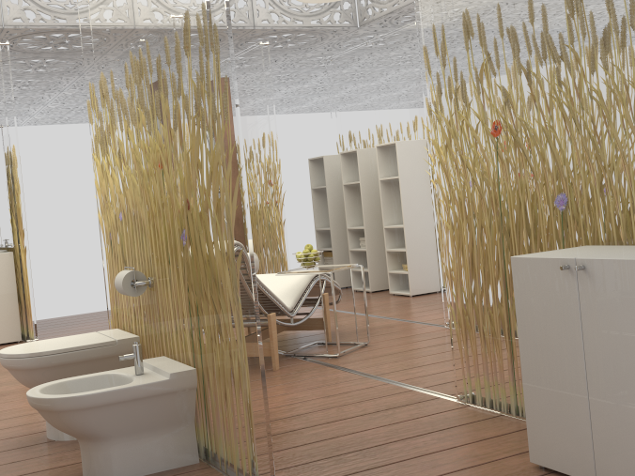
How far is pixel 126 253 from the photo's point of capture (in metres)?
3.96

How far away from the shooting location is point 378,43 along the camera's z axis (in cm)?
857

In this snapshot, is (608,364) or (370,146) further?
(370,146)

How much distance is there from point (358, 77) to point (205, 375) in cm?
630

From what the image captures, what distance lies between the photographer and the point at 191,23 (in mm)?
2906

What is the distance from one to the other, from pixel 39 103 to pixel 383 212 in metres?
6.18

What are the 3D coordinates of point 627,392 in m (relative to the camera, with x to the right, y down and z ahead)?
(0.91, 0.46, 2.53)

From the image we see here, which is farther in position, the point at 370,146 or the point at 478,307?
the point at 370,146

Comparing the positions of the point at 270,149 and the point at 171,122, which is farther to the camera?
the point at 270,149

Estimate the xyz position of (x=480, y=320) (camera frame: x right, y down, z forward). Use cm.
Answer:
(70, 36, 367)

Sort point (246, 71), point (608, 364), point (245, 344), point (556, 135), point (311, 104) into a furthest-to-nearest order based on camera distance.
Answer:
1. point (311, 104)
2. point (246, 71)
3. point (556, 135)
4. point (245, 344)
5. point (608, 364)

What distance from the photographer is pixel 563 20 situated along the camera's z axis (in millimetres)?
3069

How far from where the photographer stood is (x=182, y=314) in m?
3.31

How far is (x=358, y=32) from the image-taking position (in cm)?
914

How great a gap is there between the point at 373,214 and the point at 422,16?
4.83 m

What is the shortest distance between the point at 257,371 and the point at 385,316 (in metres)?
4.00

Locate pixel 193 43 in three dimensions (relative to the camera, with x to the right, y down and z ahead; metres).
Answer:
(-0.44, -0.69, 2.90)

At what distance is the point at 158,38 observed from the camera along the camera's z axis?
3.23 meters

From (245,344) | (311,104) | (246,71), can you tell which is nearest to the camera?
(245,344)

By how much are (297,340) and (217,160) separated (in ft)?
11.0

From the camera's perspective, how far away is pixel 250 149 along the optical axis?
860 cm

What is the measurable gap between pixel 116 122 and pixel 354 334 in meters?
2.79

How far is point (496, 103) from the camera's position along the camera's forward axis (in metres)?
3.43
